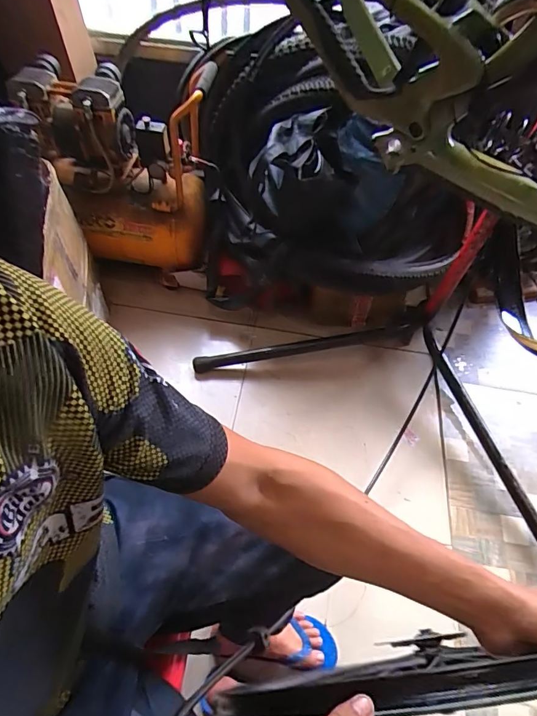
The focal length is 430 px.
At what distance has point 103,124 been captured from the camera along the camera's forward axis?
1105mm

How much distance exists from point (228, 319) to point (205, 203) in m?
0.363

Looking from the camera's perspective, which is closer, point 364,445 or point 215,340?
point 364,445

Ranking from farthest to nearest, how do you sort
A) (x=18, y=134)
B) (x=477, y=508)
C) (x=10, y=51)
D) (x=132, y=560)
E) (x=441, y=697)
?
1. (x=10, y=51)
2. (x=477, y=508)
3. (x=18, y=134)
4. (x=132, y=560)
5. (x=441, y=697)

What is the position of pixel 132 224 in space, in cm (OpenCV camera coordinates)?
(-39.4, -38.8, 126.0)

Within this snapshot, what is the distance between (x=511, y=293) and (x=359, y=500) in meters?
0.858

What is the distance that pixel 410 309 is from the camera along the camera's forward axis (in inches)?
58.44

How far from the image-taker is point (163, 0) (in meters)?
1.281

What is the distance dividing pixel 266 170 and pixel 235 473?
36.23 inches

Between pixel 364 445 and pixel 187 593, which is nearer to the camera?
pixel 187 593

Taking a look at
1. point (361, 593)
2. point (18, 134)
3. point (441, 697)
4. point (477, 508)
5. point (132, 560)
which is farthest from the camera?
point (477, 508)

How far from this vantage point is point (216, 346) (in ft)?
4.767

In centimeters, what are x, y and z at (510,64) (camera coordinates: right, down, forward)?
(30.7, -37.2, 55.4)

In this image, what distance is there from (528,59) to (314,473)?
576 mm

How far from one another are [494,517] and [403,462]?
25.4 cm

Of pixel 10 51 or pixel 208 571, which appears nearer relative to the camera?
pixel 208 571

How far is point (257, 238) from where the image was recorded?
1219mm

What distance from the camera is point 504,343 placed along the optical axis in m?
1.450

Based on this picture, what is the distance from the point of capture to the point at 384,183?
3.894ft

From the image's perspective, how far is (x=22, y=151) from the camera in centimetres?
65.3

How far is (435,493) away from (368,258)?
0.661 meters

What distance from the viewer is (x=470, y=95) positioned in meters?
0.595

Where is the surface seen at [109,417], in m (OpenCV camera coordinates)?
(-0.104, 0.039, 0.281)
